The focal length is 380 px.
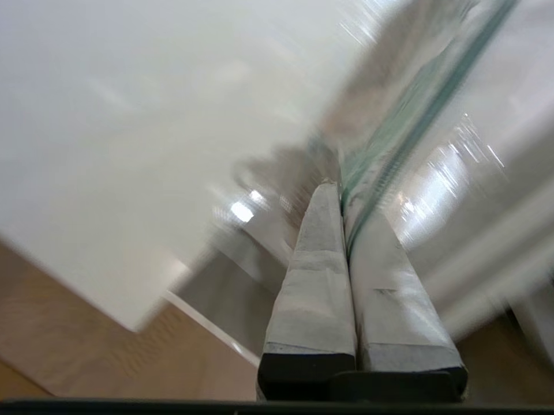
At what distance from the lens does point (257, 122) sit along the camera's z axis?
0.367 m

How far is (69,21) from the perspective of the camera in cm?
34.1

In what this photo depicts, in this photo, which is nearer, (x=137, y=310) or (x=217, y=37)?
(x=217, y=37)

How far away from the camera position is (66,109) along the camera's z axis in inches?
14.85

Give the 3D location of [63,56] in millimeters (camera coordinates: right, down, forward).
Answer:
(-192, -136, 355)

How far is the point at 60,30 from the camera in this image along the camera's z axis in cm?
34.5

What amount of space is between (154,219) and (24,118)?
154 mm

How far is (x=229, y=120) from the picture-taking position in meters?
0.368

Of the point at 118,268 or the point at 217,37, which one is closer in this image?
the point at 217,37

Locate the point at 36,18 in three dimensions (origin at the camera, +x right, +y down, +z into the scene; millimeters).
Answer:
(-206, -163, 341)

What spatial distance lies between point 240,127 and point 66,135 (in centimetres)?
17.4

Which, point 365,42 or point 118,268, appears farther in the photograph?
point 118,268

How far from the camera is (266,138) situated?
37.5 centimetres

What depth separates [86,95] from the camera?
36.8cm

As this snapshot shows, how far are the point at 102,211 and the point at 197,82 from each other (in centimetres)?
18.3

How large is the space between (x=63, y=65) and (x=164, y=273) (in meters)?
0.233

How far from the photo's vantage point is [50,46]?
0.352 metres

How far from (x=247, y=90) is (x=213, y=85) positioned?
0.031m

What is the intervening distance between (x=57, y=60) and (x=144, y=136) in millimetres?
96

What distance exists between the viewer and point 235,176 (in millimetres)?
395

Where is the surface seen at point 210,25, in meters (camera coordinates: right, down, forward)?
(-0.056, -0.155, 0.327)
